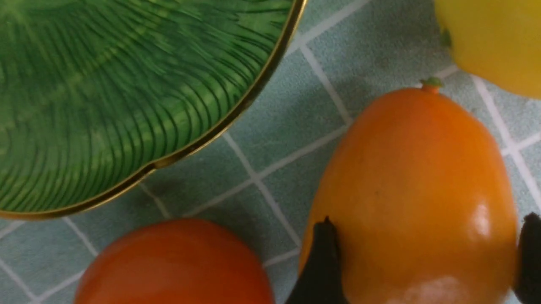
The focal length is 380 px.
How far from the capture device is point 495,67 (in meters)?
0.108

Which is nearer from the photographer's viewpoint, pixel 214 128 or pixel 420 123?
pixel 420 123

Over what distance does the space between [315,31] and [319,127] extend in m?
0.039

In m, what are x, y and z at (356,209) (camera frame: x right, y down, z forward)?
(0.023, 0.015, 0.111)

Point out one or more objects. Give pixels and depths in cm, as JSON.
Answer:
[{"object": "green plate", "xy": [106, 97], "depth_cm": 16.7}, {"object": "yellow lemon", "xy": [494, 38], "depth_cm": 10.2}, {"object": "orange-yellow mango", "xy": [414, 190], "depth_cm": 10.6}, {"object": "persimmon", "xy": [173, 266], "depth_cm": 13.8}]

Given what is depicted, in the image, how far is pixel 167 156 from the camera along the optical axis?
0.140 meters

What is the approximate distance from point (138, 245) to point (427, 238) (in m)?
0.101

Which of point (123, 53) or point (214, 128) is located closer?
point (214, 128)

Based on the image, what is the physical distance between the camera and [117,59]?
0.163 meters

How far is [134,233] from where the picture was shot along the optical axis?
152 mm

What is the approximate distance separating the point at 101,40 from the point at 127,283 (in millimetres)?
100

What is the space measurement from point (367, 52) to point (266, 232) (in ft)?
0.304

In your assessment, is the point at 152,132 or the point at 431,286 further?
the point at 152,132

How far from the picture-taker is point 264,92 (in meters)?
0.161

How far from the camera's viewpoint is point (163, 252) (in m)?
0.140

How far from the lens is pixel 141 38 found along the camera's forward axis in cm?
15.8

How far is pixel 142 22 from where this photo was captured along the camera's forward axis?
156mm

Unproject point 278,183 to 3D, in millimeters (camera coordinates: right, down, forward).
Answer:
(0, 11, 174)
